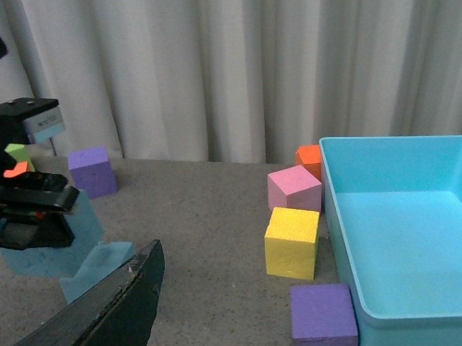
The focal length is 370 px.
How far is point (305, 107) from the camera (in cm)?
66.7
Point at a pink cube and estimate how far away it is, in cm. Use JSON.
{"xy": [293, 188], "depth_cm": 51.4}
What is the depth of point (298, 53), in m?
0.630
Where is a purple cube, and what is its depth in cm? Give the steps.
Pixel: (323, 315)
Edges: (292, 331), (356, 328)
Apparent size = √((356 - 292)² + (331 - 328)²) = 64 px
True size ≈ 5.8 cm
Distance from the camera = focal length · true size / apparent size = 370 · 5.8 / 64 = 33.5 cm
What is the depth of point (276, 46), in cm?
63.9
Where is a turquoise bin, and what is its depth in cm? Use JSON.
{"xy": [409, 200], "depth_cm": 59.2}
